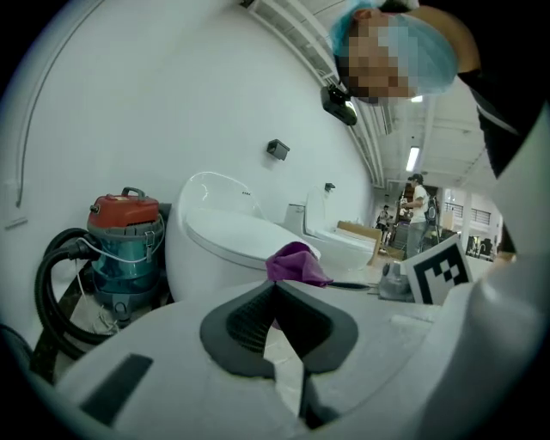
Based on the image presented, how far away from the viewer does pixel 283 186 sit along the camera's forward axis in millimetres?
1277

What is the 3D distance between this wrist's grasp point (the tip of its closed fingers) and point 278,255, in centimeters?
3.9

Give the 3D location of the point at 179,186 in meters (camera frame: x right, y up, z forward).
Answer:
(-0.596, 0.201, 0.685)

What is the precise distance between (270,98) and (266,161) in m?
0.637

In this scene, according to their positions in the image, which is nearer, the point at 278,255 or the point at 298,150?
the point at 278,255

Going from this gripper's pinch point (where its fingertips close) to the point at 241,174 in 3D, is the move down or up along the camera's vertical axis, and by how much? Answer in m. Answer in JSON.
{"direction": "up", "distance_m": 0.397}

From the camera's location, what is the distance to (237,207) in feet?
2.044

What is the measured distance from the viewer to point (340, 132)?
6.453 feet

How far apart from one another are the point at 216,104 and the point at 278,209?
1028 millimetres

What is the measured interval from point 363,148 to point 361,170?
2.023 feet

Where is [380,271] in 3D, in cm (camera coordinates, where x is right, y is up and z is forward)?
(166.1, -85.3, 164.2)

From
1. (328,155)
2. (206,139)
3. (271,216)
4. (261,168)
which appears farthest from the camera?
(328,155)

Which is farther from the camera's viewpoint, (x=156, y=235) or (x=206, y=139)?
(x=206, y=139)

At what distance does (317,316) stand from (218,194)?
59.6 centimetres

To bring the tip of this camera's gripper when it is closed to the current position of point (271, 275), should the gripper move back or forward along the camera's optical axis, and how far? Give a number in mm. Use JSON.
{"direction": "forward", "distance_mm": 31}

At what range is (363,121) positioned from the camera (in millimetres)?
1814

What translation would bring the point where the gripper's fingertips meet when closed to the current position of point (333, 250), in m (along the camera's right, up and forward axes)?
(0.379, -0.164, 0.708)

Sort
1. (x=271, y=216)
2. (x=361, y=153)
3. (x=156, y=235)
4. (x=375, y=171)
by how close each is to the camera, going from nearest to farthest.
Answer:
(x=156, y=235)
(x=271, y=216)
(x=361, y=153)
(x=375, y=171)

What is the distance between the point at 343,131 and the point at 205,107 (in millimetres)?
2389

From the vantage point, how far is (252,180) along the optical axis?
1.034m

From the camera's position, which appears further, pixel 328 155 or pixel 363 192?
pixel 363 192

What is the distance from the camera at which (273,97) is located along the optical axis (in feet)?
3.196

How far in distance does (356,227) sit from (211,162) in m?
2.430

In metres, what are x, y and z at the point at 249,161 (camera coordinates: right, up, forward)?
(-0.207, 0.460, 0.982)

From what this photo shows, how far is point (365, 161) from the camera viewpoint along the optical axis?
3.073 metres

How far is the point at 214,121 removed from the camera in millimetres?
729

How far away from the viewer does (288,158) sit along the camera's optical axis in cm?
125.0
